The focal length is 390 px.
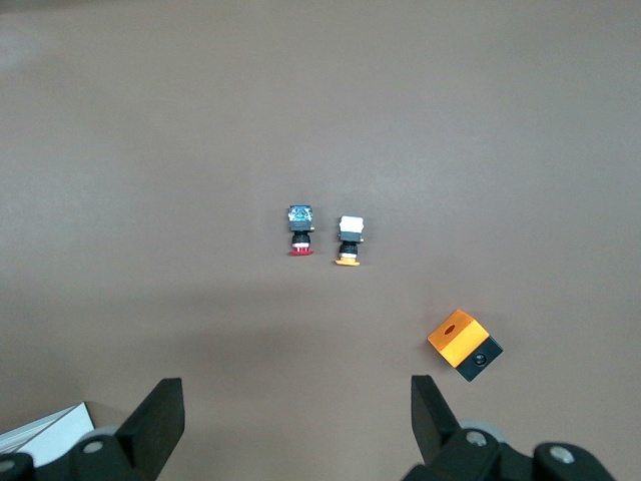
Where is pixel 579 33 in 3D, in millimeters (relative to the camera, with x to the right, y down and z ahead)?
(412, -335, 617)

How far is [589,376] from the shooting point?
640 mm

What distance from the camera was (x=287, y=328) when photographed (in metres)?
0.643

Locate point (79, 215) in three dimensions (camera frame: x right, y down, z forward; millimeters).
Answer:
(-405, -43, 640)

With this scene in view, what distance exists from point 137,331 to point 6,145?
0.376m

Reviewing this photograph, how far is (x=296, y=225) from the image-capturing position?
0.607 metres

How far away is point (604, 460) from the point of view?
646 millimetres

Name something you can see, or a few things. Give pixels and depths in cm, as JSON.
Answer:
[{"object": "orange block", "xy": [463, 344], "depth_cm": 56.4}, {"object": "red-capped button", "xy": [298, 230], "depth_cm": 61.5}]

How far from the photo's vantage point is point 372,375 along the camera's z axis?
645mm

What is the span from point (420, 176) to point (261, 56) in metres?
0.323

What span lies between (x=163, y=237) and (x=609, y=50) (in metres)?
0.784

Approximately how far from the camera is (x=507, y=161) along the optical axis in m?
0.627

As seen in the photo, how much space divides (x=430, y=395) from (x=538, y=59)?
676 millimetres

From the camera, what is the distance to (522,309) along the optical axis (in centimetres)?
63.7

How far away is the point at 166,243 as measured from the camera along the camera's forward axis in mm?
640
